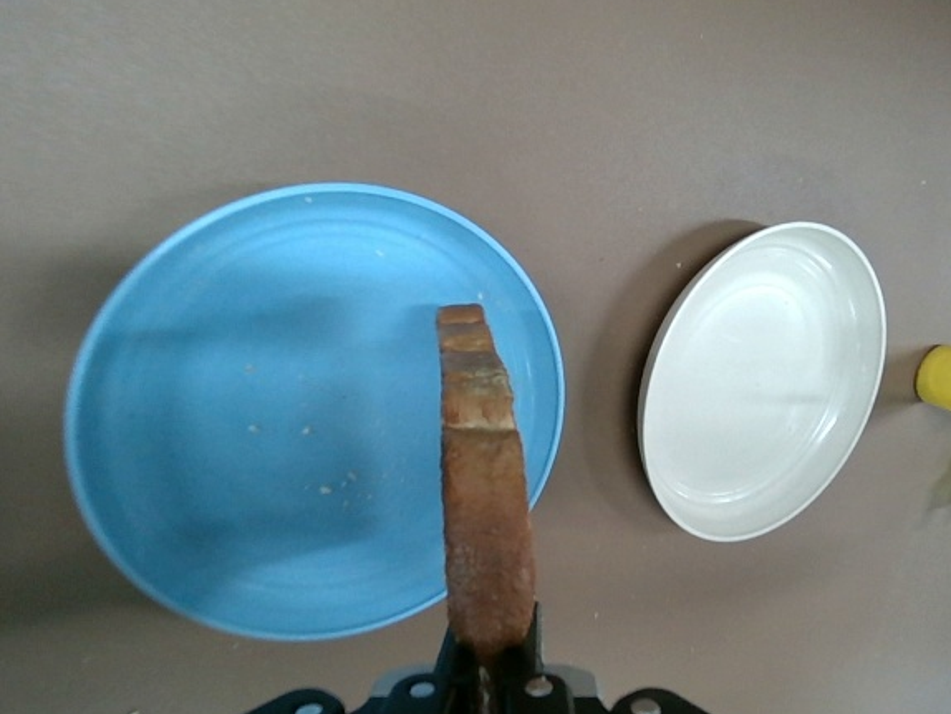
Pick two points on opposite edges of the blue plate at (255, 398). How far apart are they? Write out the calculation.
Physical size: about 19.7 cm
Edge pixels: (139, 586), (483, 230)
Size in the image = sqrt((483 - 139)^2 + (586 - 230)^2) = 495 px
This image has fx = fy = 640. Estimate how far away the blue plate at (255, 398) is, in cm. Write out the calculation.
Depth = focal length * physical size / size in the image = 640 * 19.7 / 495 = 25.5 cm
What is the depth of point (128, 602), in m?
0.274
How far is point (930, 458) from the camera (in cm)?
55.0
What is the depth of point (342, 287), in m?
0.267
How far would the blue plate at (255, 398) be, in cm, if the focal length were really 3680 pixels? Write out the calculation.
Depth = focal length * physical size / size in the image = 3680 * 19.7 / 495 = 146.5 cm
